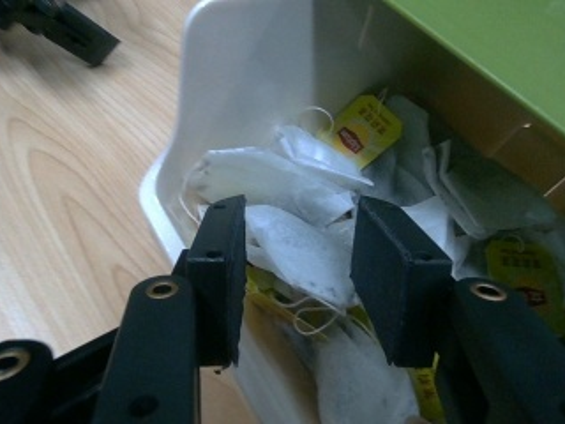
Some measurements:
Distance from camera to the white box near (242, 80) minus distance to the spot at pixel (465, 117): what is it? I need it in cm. -4.4
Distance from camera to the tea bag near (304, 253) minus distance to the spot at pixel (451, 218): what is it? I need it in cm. -2.1
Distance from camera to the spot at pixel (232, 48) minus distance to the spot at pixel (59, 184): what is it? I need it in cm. -8.0
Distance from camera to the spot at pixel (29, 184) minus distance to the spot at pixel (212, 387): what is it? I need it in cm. 3.7
